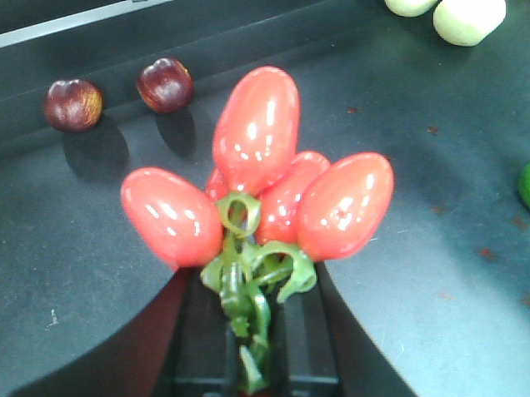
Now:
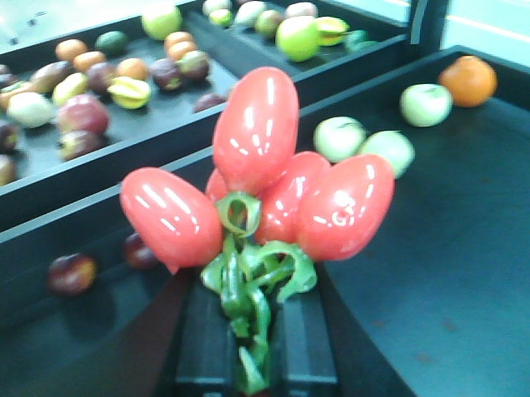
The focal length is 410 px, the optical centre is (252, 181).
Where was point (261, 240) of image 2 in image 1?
moved
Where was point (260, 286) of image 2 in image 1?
moved
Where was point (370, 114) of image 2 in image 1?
out of view
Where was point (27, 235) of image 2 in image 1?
[15, 49]
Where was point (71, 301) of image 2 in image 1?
[71, 137]
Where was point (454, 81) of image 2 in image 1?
out of view
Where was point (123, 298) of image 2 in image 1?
[135, 142]
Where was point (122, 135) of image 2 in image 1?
out of view
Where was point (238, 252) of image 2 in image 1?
moved
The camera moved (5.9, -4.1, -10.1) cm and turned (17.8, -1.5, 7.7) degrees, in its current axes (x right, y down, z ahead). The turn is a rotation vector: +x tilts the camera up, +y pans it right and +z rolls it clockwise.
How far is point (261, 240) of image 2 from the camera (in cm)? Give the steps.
Same point in image 1: it moved, so can't triangulate
Estimated depth ≈ 11.6 cm
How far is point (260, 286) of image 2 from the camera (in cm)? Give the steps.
Same point in image 1: it moved, so can't triangulate
Estimated depth ≈ 10.8 cm
